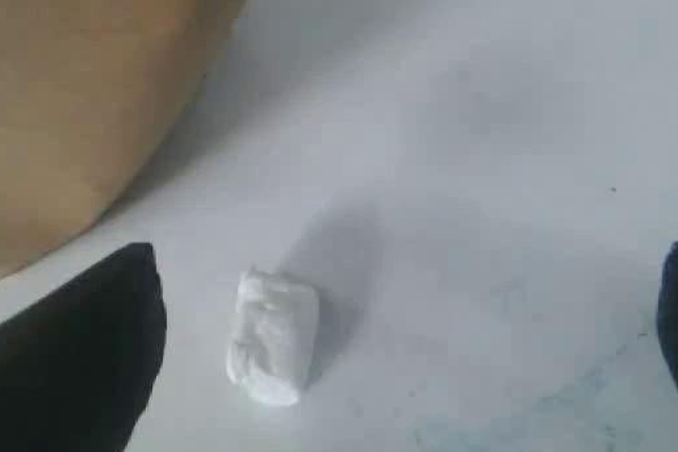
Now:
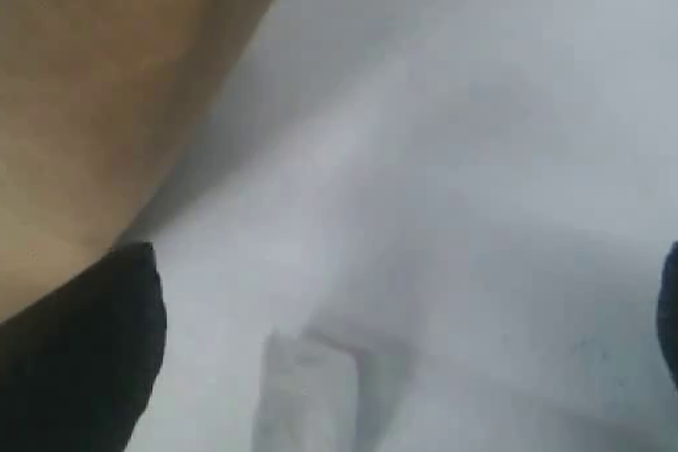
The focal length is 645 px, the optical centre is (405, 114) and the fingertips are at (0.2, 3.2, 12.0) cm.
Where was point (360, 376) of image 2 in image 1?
[321, 307]
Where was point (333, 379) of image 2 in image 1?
[296, 303]
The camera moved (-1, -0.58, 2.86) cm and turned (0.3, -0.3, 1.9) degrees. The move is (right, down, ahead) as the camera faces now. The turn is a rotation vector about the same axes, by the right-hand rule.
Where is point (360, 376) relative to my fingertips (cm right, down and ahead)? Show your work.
In image 1: (321, 307)
Lens distortion: small
With the camera's turn undone = (321, 307) rotated by (-0.3, 0.3, -1.9) degrees = (331, 313)
Disparity in y = 313 − 376 = -63 px
Pixels from centre = 313 − 114 = 199 px
Depth = (focal length × move down − pixels from centre × move ahead) ÷ disparity = (645 × (-0.58) − 199 × 2.86) ÷ (-63) = (-374.1 − 569.14) ÷ (-63) = -943.24 ÷ (-63) = 15.0 cm
Right of the camera = (x − centre x) × depth ÷ focal length = (360 − 405) × 15.0 ÷ 645 = -1.0 cm
Down from the camera = (y − centre y) × depth ÷ focal length = (376 − 114) × 15.0 ÷ 645 = 6.1 cm
From the fingertips = (right, down, depth) − fingertips = (-1.0, 6.1, 15.0) − (0.2, 3.2, 12.0) = (-1.2, 2.9, 3.0) cm
Between the fingers? no
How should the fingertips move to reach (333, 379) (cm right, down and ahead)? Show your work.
In image 1: (296, 303)
Lens distortion: small
With the camera's turn undone = (296, 303) rotated by (-0.3, 0.3, -1.9) degrees = (306, 310)
Disparity in y = 310 − 379 = -69 px
Pixels from centre = 310 − 114 = 196 px
Depth = (focal length × move down − pixels from centre × move ahead) ÷ disparity = (645 × (-0.58) − 196 × 2.86) ÷ (-69) = (-374.1 − 560.56) ÷ (-69) = -934.66 ÷ (-69) = 13.5 cm
Right of the camera = (x − centre x) × depth ÷ focal length = (333 − 405) × 13.5 ÷ 645 = -1.5 cm
Down from the camera = (y − centre y) × depth ÷ focal length = (379 − 114) × 13.5 ÷ 645 = 5.5 cm
From the fingertips = (right, down, depth) − fingertips = (-1.5, 5.5, 13.5) − (0.2, 3.2, 12.0) = (-1.7, 2.3, 1.5) cm
Between the fingers? no
